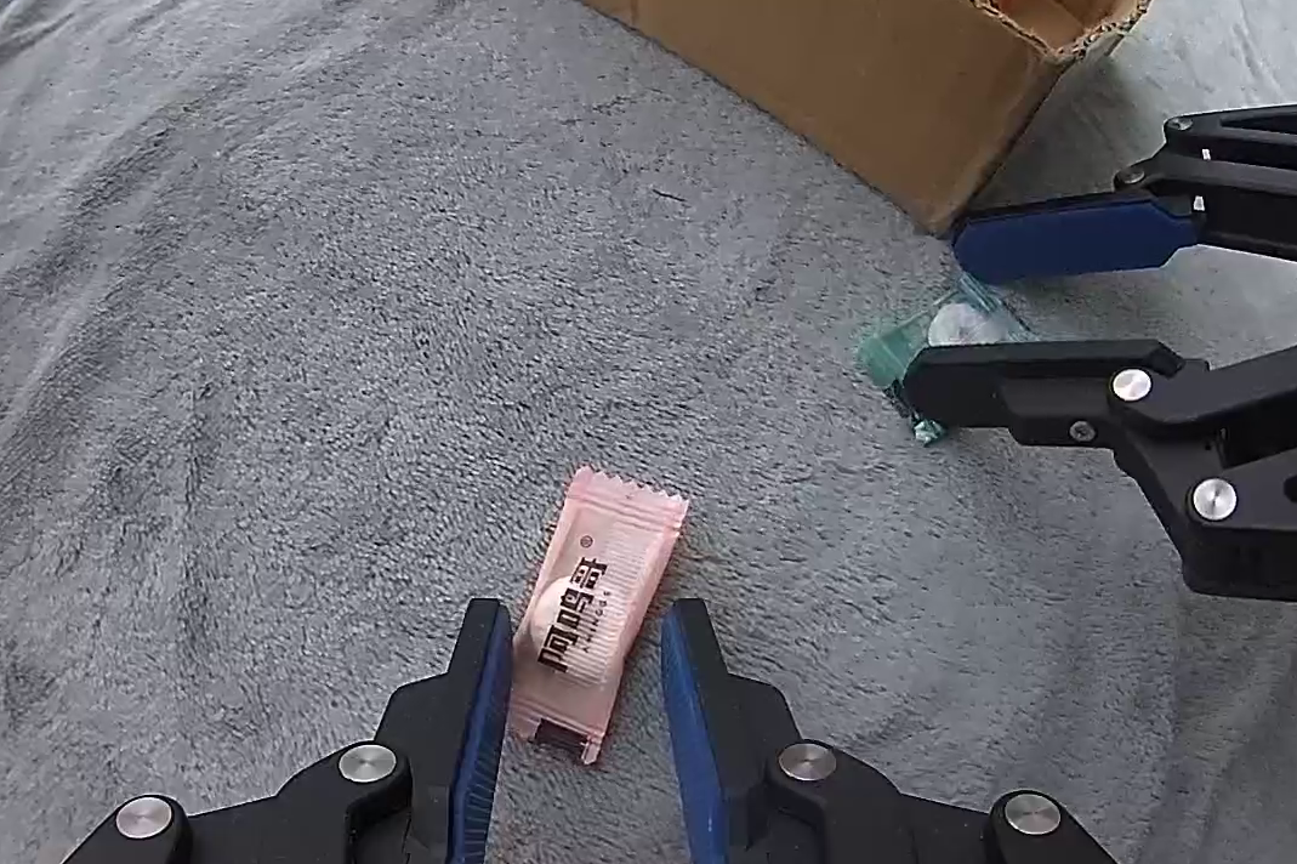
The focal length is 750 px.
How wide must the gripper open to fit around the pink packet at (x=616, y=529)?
19 mm
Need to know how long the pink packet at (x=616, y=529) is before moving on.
48 mm
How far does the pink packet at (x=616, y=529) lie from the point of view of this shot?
130 mm
